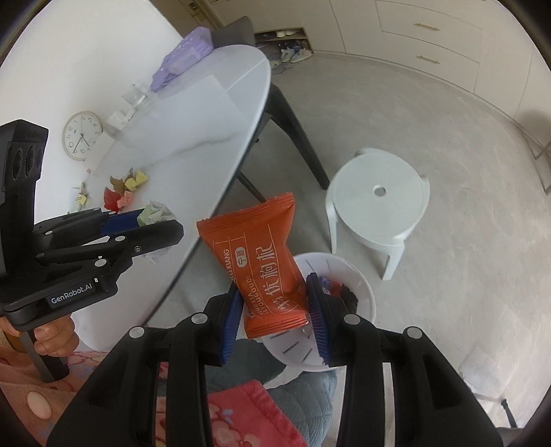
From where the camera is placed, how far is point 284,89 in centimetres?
153.9

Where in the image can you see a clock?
(82,135)

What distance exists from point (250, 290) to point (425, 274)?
0.942 metres

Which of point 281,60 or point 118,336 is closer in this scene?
point 118,336

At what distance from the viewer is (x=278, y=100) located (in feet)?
1.846

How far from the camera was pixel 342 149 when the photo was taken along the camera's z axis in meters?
1.124

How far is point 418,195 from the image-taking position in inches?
18.57

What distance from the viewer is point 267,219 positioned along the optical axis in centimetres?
11.1

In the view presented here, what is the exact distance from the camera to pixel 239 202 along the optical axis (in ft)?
4.147

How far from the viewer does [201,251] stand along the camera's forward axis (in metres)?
1.250

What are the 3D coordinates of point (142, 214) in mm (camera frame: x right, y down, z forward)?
(-103, -10, 142)

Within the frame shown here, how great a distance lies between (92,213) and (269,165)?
121.0cm

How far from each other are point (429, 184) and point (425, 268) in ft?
1.415

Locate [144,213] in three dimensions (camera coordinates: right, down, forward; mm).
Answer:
(-101, -11, 143)

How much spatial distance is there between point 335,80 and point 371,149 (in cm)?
124.1

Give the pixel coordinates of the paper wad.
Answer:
[155, 211]

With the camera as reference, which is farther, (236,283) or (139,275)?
(139,275)

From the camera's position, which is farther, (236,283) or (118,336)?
(118,336)

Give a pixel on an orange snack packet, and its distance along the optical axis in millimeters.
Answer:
(262,265), 105 millimeters

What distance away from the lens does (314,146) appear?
1201 millimetres
